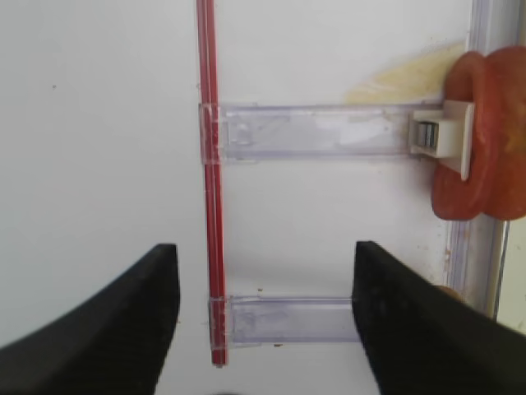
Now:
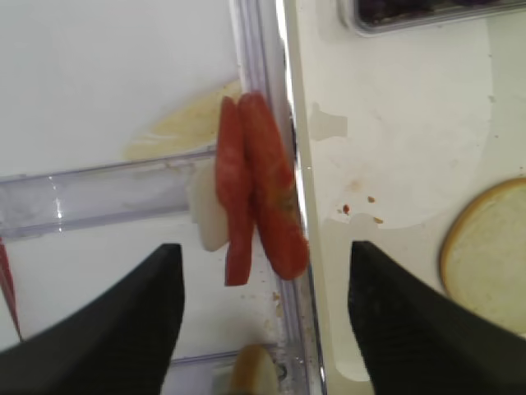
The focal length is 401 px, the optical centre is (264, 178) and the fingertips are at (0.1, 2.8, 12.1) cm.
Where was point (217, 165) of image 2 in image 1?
[476, 108]
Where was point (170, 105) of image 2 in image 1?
[398, 58]
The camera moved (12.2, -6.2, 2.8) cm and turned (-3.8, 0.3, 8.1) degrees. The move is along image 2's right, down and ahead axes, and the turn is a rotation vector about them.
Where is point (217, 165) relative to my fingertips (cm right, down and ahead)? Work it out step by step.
Same point in image 1: (476, 108)
Lens distortion: small
Corrected for the turn = (476, 108) rotated by (3.8, -0.3, -8.1) degrees = (463, 51)
Shift in x = 463 − 217 = 246 px
Pixels from centre = 463 − 264 = 199 px
Depth = (focal length × move right − pixels from centre × move ahead) / shift = (401 × 12.2 − 199 × 2.8) / 246 = (4892.2 − 557.2) / 246 = 4335 / 246 = 17.6 cm
Right of the camera = (x − centre x) × depth / focal length = (217 − 264) × 17.6 / 401 = -2.1 cm
Down from the camera = (y − centre y) × depth / focal length = (165 − 178) × 17.6 / 401 = -0.6 cm
Offset = (right, down, depth) − fingertips = (-2.1, -0.6, 17.6) − (0.1, 2.8, 12.1) = (-2.2, -3.4, 5.5) cm
Between the fingers? no
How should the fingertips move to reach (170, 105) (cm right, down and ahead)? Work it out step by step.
Same point in image 1: (398, 58)
Lens distortion: small
Corrected for the turn = (398, 58) rotated by (3.8, -0.3, -8.1) degrees = (378, 11)
Shift in x = 378 − 170 = 208 px
Pixels from centre = 378 − 264 = 114 px
Depth = (focal length × move right − pixels from centre × move ahead) / shift = (401 × 12.2 − 114 × 2.8) / 208 = (4892.2 − 319.2) / 208 = 4573 / 208 = 22.0 cm
Right of the camera = (x − centre x) × depth / focal length = (170 − 264) × 22.0 / 401 = -5.2 cm
Down from the camera = (y − centre y) × depth / focal length = (105 − 178) × 22.0 / 401 = -4.0 cm
Offset = (right, down, depth) − fingertips = (-5.2, -4.0, 22.0) − (0.1, 2.8, 12.1) = (-5.3, -6.8, 9.9) cm
Between the fingers? no
